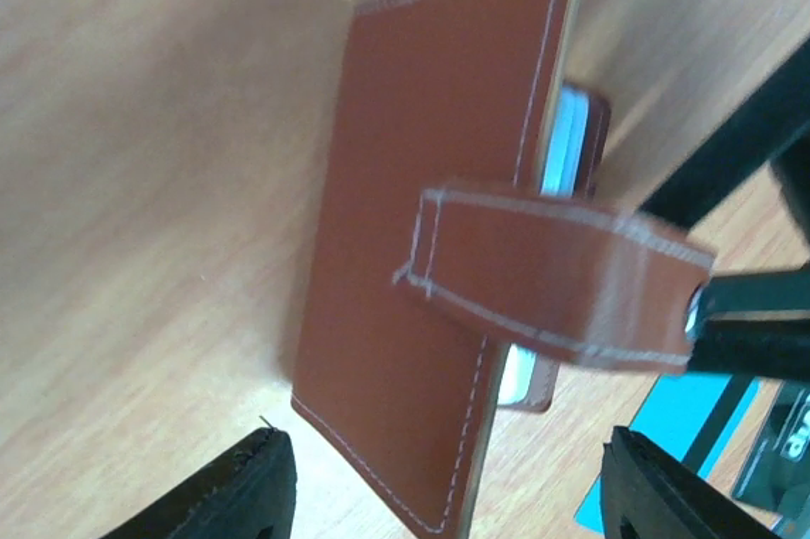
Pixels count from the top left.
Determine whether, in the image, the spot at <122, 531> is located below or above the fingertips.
below
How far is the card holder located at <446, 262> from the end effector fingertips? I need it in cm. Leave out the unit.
3.5
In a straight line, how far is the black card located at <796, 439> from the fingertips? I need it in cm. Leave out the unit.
22.7
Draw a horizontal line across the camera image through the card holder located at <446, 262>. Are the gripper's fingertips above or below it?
below
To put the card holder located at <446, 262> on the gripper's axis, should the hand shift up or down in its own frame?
up
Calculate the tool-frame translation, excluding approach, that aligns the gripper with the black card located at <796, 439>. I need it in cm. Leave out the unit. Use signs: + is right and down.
(15.8, 10.8)
